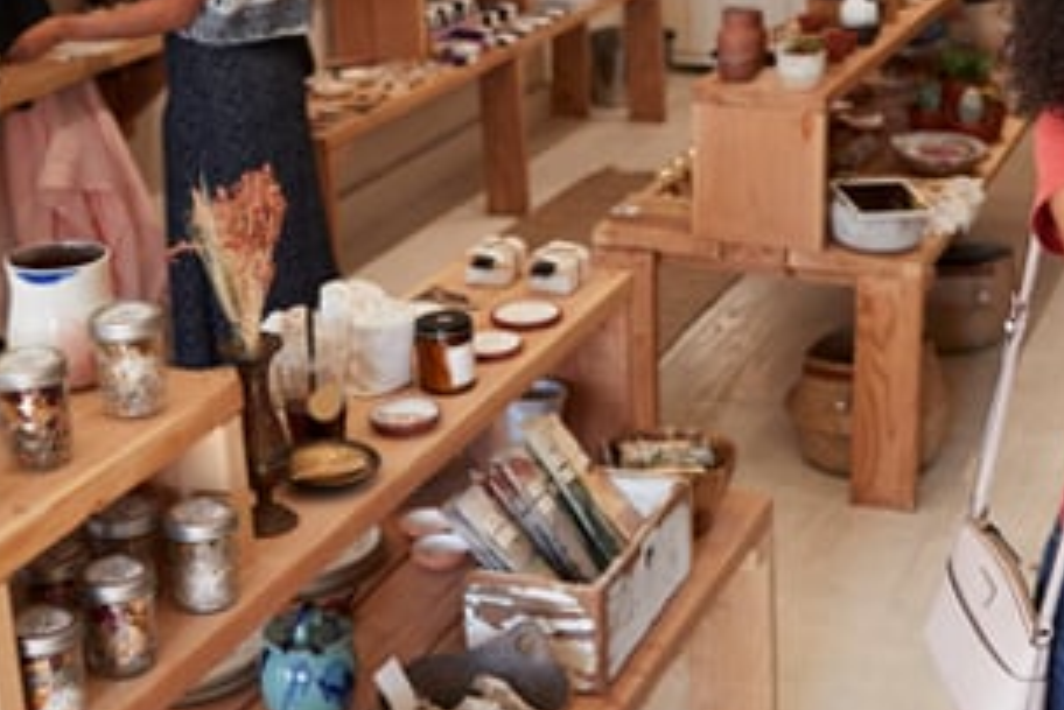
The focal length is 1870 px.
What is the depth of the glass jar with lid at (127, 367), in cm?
191.9
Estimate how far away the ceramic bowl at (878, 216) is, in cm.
430.5
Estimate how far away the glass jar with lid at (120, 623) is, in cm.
189.5
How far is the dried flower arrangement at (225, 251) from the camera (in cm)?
222.7
